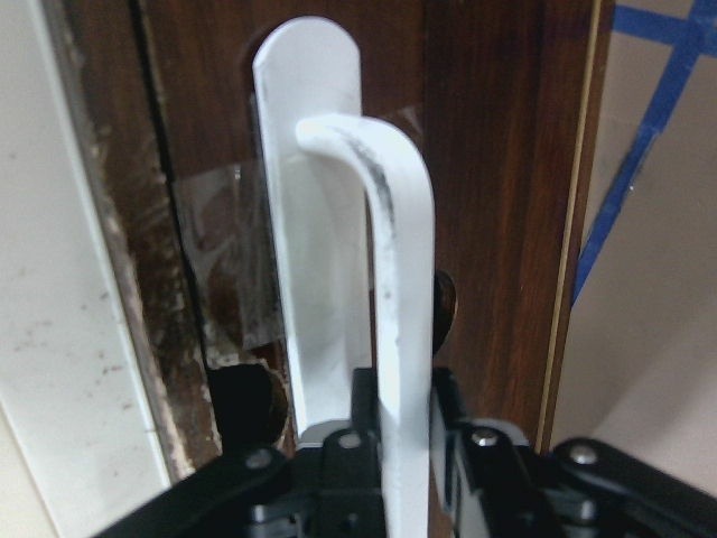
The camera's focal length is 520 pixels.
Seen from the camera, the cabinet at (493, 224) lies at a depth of 8 in.
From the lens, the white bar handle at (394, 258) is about 4 in away.
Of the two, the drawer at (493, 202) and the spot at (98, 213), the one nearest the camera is the spot at (98, 213).
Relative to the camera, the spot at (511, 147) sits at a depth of 8 in.
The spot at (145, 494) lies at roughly 5 in from the camera.
